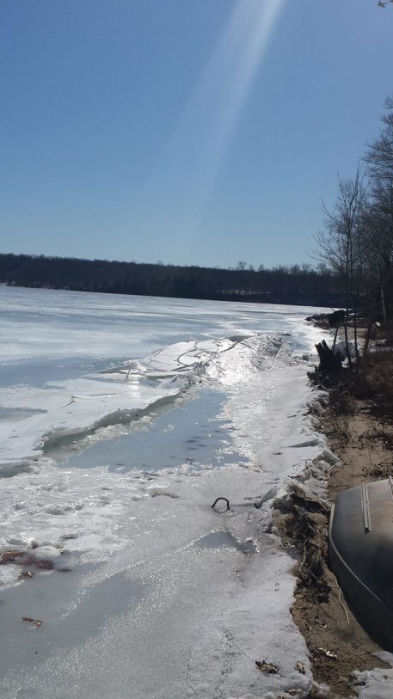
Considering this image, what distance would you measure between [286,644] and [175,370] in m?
13.7

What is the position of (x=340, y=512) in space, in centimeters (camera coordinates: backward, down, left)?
(-574, 169, -148)

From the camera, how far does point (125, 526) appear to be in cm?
588

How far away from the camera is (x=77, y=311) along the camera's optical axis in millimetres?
42710

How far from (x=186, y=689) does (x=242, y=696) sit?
365mm

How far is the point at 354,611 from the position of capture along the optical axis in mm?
4335

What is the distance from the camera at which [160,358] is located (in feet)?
61.3

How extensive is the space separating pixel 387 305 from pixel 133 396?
21.8 m

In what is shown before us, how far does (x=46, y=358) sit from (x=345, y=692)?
601 inches

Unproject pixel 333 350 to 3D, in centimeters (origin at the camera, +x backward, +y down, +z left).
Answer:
(-1723, 3, -421)

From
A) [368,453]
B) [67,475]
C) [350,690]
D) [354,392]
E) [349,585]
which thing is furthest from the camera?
[354,392]

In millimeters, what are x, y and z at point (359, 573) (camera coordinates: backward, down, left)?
(-4535, 1821, -1321)

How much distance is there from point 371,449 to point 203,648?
5.74 m

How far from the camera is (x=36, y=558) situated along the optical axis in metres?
5.03

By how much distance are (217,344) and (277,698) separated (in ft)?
66.5

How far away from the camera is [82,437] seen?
9349mm

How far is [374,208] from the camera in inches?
1318

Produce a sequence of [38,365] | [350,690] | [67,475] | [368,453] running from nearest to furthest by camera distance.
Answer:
[350,690] → [67,475] → [368,453] → [38,365]

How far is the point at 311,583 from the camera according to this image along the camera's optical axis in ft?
15.6

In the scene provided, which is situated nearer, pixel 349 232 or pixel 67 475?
pixel 67 475

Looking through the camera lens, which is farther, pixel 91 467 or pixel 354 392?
pixel 354 392

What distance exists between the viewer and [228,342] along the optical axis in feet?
80.2

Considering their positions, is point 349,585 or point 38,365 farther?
point 38,365
